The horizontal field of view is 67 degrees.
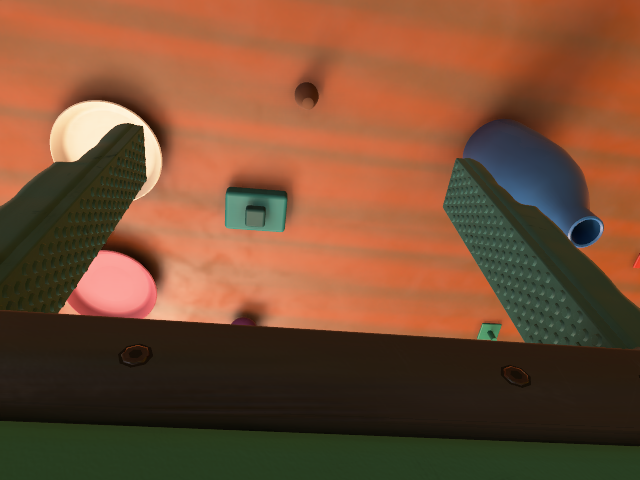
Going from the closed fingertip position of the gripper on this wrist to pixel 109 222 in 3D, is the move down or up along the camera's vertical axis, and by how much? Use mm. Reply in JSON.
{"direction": "down", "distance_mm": 24}

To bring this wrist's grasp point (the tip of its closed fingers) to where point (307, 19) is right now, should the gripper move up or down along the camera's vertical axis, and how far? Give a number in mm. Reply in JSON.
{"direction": "up", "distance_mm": 162}

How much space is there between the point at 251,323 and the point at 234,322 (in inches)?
0.78

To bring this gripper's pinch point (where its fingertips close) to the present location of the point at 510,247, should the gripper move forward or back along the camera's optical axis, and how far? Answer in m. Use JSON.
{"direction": "back", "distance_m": 0.052}

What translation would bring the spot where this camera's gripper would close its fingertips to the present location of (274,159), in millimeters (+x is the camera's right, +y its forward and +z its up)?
(-38, 277, 50)

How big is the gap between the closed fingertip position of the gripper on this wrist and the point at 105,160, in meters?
0.079

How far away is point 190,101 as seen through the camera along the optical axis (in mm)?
449

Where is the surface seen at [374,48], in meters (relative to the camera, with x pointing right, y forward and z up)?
(0.049, 0.437, 0.173)

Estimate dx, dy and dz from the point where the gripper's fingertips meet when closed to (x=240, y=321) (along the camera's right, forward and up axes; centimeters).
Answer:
(-8.4, 35.3, -12.4)

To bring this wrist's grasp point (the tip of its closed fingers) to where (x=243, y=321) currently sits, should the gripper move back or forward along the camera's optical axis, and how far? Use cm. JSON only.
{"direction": "forward", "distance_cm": 35.3}

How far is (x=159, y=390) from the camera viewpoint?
0.066 metres

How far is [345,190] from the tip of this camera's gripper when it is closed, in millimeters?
301

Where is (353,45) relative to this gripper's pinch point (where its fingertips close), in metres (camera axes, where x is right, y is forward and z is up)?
(0.038, 0.229, 0.144)

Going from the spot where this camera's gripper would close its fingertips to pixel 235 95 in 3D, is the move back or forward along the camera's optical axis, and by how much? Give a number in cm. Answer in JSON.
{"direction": "forward", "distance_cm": 24.4}

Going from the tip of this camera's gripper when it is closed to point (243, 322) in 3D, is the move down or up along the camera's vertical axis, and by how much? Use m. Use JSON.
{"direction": "down", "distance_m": 0.125}

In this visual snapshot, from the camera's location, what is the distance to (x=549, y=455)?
0.064 m

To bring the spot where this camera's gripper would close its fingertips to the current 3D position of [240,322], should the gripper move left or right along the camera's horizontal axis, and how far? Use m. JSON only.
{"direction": "left", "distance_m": 0.084}

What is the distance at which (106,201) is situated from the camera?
155mm
